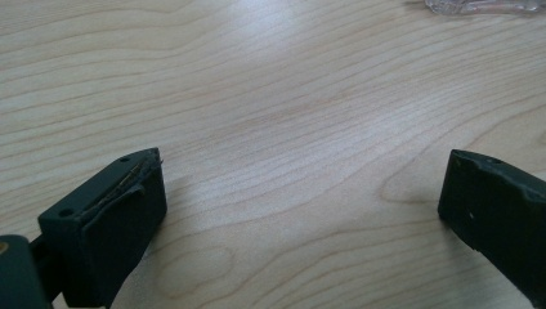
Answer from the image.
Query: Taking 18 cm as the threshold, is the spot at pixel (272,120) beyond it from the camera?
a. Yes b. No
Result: b
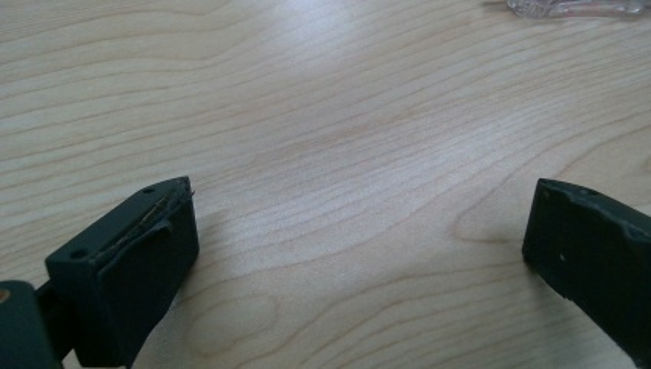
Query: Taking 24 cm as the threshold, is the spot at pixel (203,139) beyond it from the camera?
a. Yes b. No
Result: b
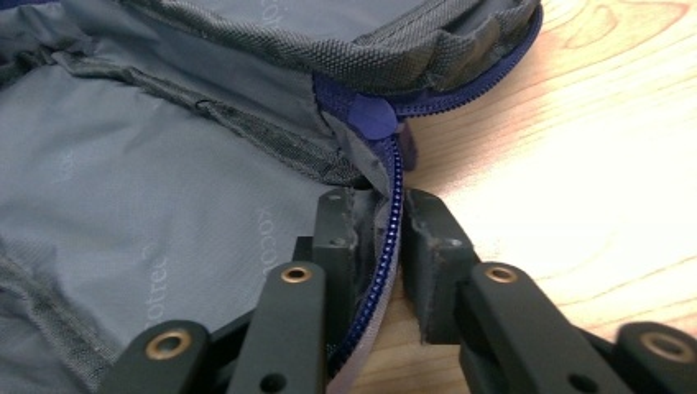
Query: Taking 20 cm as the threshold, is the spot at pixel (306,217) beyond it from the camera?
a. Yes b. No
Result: b
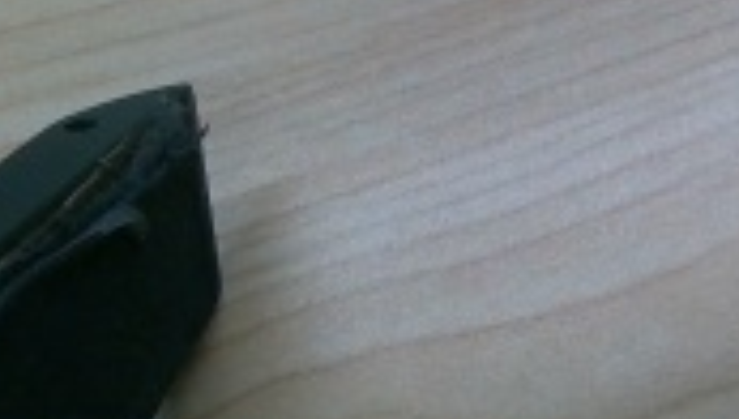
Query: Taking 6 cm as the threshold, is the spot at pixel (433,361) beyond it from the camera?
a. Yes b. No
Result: a
